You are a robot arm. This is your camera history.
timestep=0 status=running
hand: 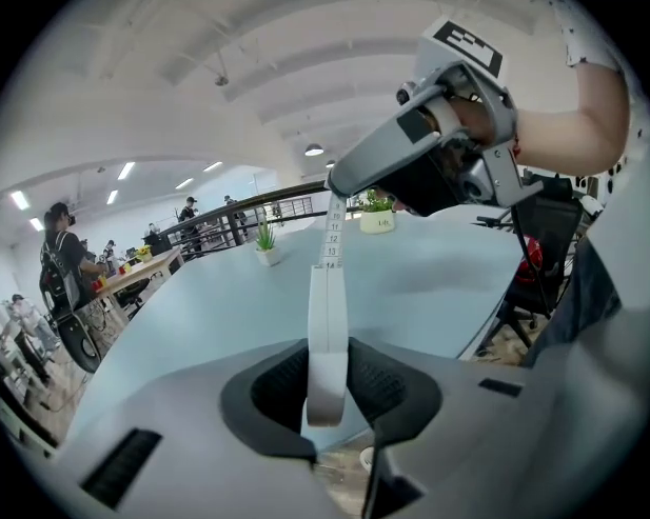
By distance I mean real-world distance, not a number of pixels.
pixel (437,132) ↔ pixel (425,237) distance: 44 centimeters.
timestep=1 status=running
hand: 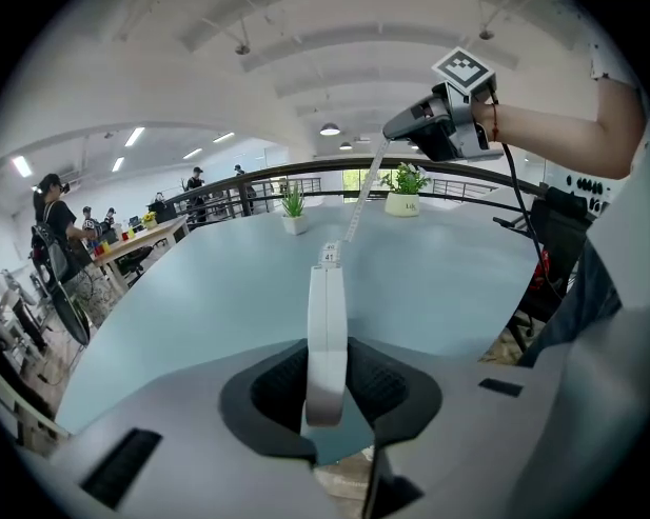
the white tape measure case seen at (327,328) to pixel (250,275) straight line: 20 centimeters.
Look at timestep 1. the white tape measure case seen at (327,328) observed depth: 9 centimeters.
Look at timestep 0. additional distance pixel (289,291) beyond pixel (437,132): 22 centimeters.
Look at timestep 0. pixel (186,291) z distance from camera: 36 centimeters.
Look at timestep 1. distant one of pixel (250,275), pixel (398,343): Pixel (250,275).
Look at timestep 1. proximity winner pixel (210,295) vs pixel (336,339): Pixel (336,339).
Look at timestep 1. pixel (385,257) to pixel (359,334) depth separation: 13 centimeters.
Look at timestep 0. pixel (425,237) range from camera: 44 centimeters.
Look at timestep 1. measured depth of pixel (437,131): 18 centimeters.
